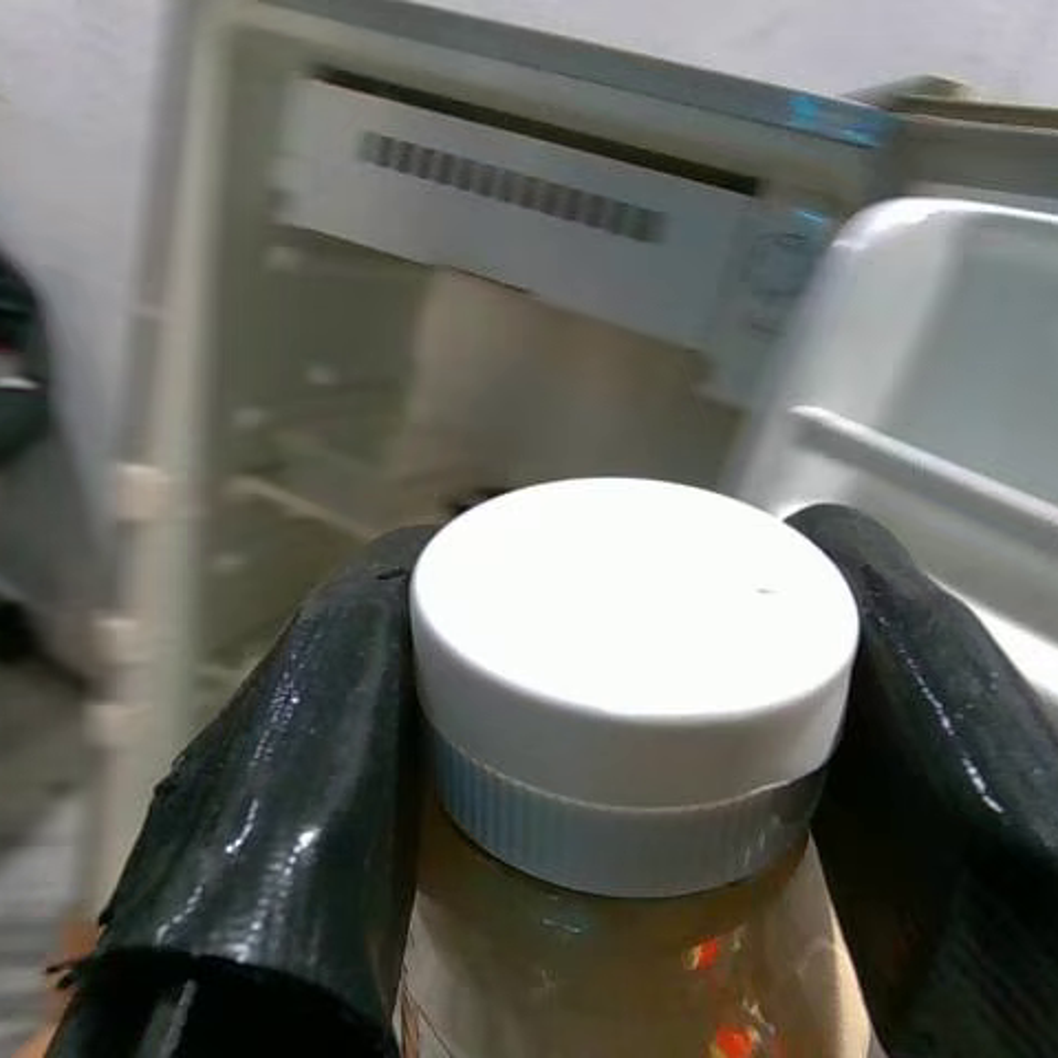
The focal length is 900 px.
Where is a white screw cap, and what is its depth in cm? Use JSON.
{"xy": [635, 644], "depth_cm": 6.6}
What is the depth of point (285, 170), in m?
0.616
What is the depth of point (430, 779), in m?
0.071
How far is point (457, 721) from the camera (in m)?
0.066
